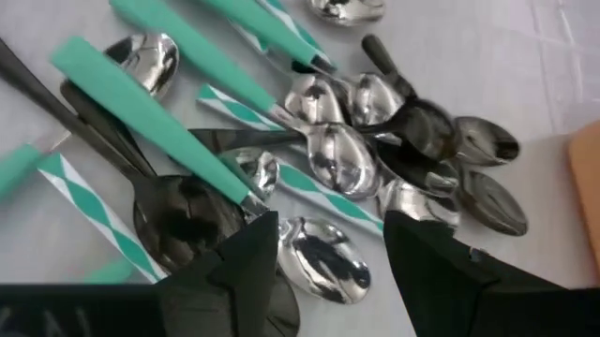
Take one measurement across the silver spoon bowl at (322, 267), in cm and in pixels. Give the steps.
True span ≈ 4.0 cm
Edges: (318, 297), (329, 223)
Span in pixels = √((329 - 318)² + (297 - 223)²) = 75 px
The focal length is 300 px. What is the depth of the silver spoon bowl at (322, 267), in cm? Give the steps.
Depth = focal length × true span / span in pixels = 300 × 4.0 / 75 = 16.0 cm
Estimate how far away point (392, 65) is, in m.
0.214
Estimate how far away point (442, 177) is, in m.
0.200
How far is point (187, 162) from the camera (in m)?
0.154
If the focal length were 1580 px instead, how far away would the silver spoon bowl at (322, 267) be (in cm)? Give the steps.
Depth = focal length × true span / span in pixels = 1580 × 4.0 / 75 = 84.3 cm
